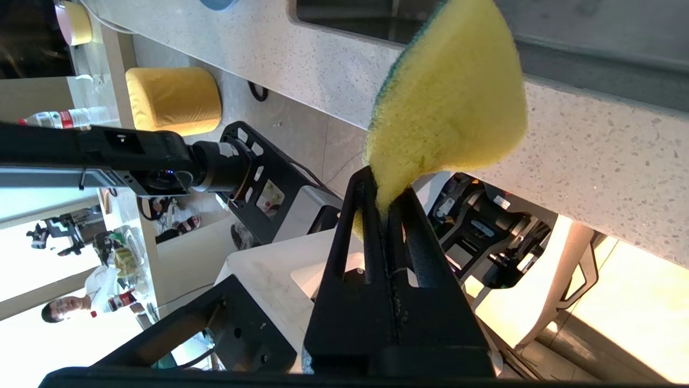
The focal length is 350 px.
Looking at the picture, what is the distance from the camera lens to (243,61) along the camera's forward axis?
0.552 meters

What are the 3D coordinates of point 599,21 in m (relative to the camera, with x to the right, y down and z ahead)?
(0.299, -0.206, 0.401)

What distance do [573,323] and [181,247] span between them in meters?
1.821

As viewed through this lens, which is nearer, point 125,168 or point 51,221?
point 125,168

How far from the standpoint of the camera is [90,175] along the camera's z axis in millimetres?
418

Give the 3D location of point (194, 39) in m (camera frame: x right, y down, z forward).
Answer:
(-0.280, -0.292, 0.639)

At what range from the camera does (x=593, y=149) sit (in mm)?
267

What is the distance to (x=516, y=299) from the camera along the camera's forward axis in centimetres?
102.7

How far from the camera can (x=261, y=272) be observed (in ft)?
1.043

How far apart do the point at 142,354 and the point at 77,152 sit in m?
0.274

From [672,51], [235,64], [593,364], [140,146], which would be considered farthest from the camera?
[593,364]

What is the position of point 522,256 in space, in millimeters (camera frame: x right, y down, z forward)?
(548, 183, 1063)

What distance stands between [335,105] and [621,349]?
1246 mm

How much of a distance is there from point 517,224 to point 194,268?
1481 millimetres

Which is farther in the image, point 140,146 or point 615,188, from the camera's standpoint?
point 140,146

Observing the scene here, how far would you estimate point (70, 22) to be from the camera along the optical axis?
3.348 ft

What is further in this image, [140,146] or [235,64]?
[235,64]

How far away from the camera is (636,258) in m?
1.019

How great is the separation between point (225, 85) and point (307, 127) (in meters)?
0.812

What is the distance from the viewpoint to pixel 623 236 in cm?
27.2

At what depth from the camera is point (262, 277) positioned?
313 millimetres

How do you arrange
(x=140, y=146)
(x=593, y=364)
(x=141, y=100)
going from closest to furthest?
(x=140, y=146) < (x=593, y=364) < (x=141, y=100)

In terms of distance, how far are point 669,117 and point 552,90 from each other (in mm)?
76
